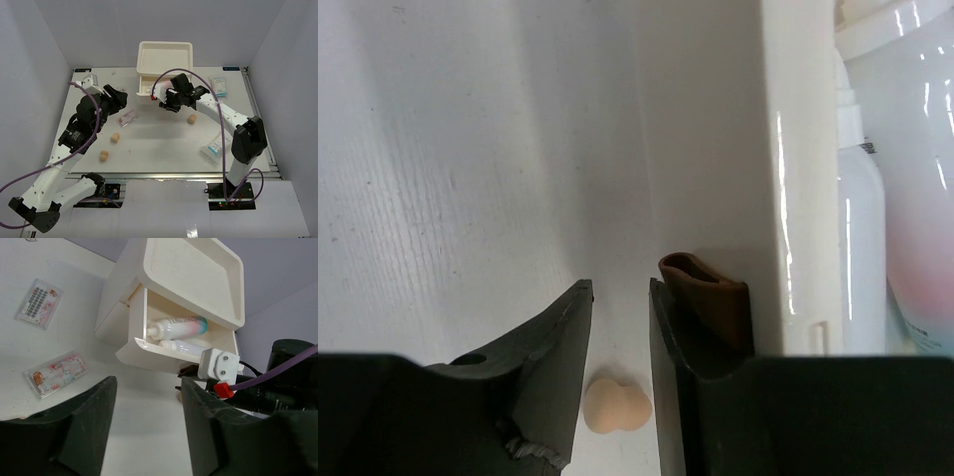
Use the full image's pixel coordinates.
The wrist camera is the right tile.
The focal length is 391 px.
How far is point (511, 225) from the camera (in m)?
0.270
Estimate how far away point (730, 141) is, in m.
0.092
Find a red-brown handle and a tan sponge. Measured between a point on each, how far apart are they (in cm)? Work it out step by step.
Red-brown handle: at (708, 298), depth ≈ 9.5 cm
Tan sponge: at (616, 405), depth ≈ 28.8 cm
Gap across the image ≈ 11.2 cm
Depth gap = 28.8 - 9.5 = 19.3 cm
Total distance = √(gap across the image² + depth gap²) = √(11.2² + 19.3²) = 22.3 cm
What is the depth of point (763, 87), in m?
0.076
